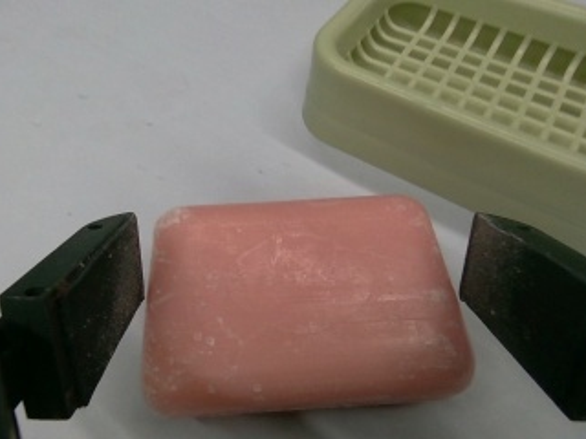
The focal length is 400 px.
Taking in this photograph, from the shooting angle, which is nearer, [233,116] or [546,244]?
[546,244]

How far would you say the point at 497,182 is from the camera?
0.430 feet

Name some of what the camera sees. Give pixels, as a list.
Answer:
- dish (495, 110)

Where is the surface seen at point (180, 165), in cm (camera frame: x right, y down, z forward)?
(-4.4, -2.1, 15.2)

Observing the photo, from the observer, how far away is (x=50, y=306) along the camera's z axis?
59mm

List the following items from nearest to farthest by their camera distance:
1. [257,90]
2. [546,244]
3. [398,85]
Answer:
[546,244] → [398,85] → [257,90]

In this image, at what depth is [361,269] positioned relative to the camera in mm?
86

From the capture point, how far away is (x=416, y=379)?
0.295 ft

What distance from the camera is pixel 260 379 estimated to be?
0.087 metres

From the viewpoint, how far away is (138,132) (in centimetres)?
16.0

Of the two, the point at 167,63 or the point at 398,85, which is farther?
the point at 167,63

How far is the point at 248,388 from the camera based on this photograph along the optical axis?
8.7 centimetres

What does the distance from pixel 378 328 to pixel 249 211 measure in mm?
40

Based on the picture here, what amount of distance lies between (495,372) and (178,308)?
91 millimetres

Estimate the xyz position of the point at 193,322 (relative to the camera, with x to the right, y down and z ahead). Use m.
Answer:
(-0.023, 0.024, 0.091)

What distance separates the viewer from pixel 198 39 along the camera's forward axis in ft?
0.633

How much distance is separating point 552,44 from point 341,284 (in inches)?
5.79

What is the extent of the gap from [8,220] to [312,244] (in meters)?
0.112
